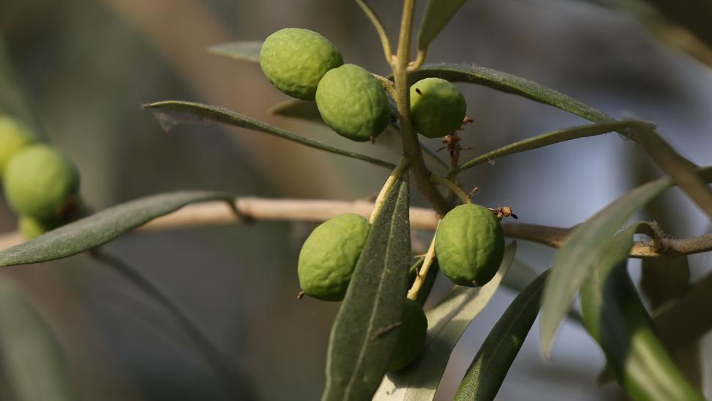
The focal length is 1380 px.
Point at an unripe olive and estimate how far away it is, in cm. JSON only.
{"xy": [332, 255], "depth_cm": 24.8}
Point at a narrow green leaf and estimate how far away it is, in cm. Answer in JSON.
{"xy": [243, 121], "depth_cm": 26.1}
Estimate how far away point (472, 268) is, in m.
0.243
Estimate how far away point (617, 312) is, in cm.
23.4
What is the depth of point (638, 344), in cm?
23.0
